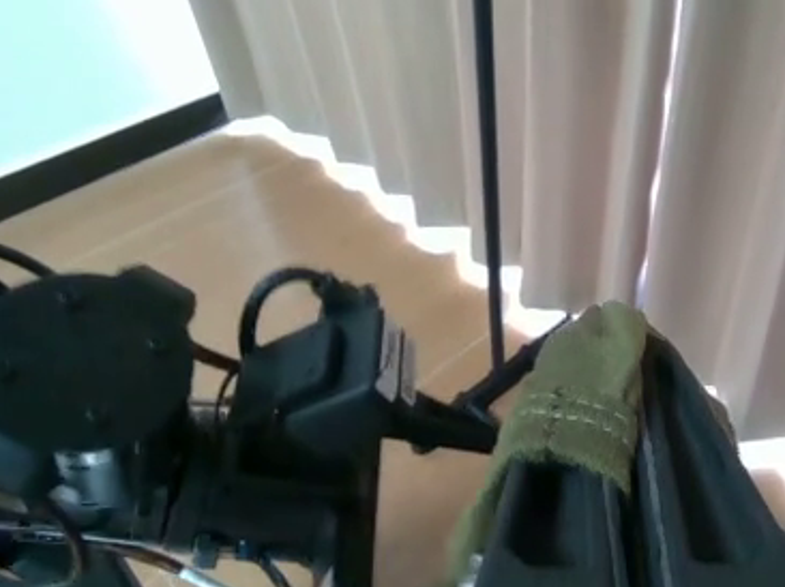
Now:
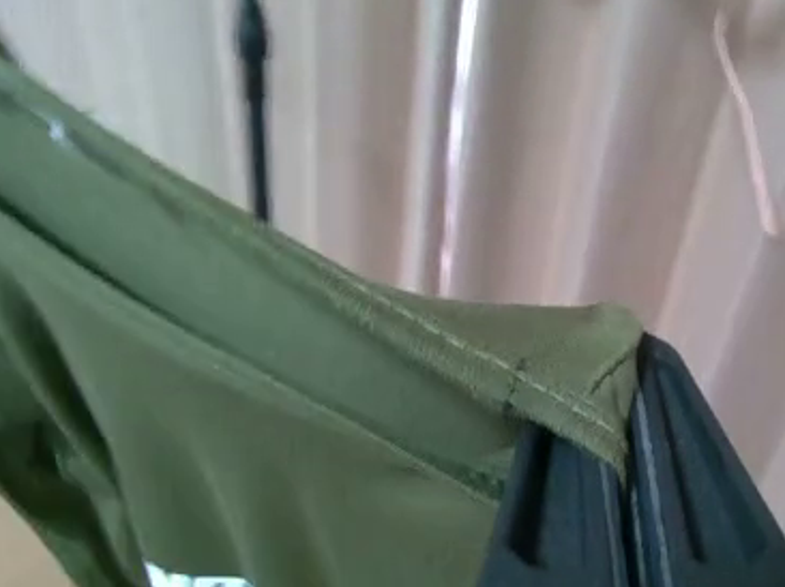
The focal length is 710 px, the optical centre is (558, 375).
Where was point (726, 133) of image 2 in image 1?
out of view
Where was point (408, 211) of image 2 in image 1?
[643, 36]
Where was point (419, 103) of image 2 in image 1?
out of view
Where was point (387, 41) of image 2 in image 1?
out of view
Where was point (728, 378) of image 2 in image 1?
out of view
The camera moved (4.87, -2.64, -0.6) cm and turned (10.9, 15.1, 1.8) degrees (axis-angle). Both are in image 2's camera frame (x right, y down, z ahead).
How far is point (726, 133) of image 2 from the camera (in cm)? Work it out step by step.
Same point in image 1: out of view, so can't triangulate
Depth ~ 67.0 cm
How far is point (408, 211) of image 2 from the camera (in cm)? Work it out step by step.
Same point in image 1: (643, 36)
Lens distortion: small
Corrected for the turn = (643, 36) rotated by (-10.9, -15.1, -1.8) degrees = (447, 190)
Disparity in x = 447 - 408 = 39 px
Pixels from centre = 447 - 558 = -111 px
Depth = (focal length * move right - pixels from centre * move ahead) / disparity = (710 * 4.87 - (-111) * (-0.6)) / 39 = (3457.7 - 66.6) / 39 = 3391.1 / 39 = 87.0 cm
